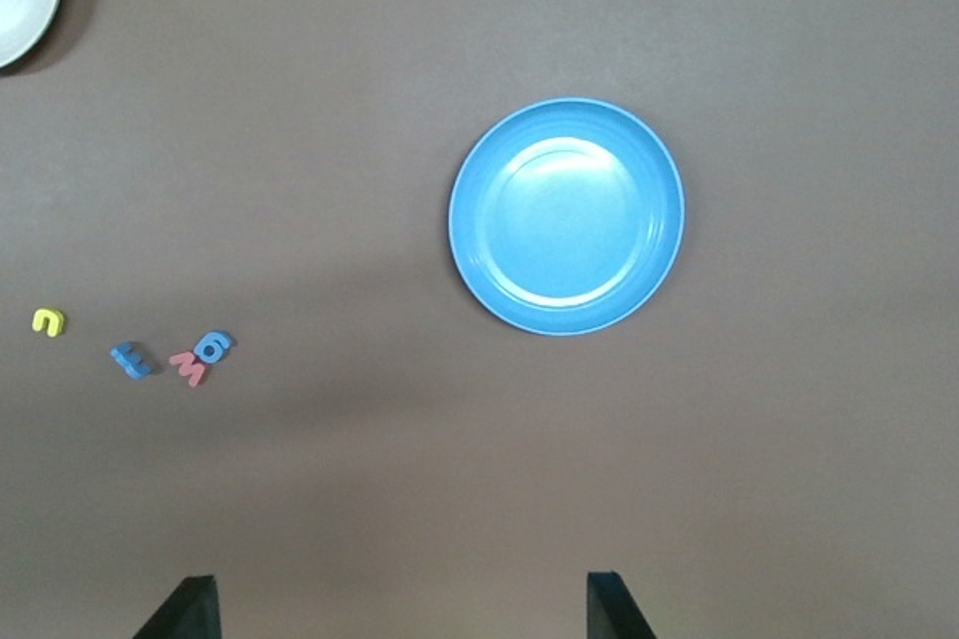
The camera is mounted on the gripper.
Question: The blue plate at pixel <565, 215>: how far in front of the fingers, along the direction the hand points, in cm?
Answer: 39.8 centimetres along the approach axis.

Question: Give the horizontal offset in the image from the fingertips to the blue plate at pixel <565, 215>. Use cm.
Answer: Roughly 11.9 centimetres to the right.

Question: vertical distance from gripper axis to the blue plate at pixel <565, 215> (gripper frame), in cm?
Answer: Estimate: 13.7 centimetres up.

